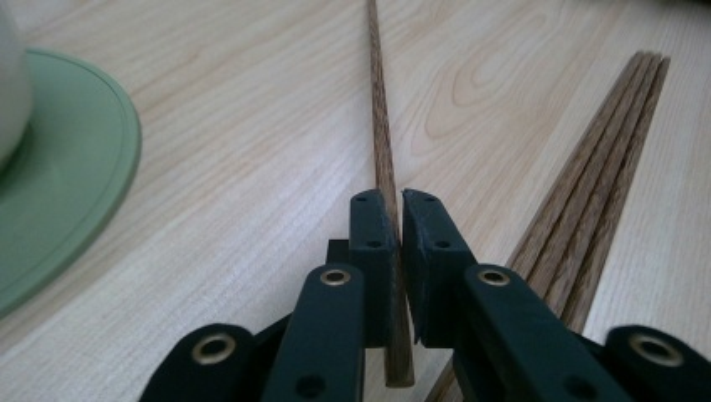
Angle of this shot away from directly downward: 35°
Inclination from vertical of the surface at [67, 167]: 89°
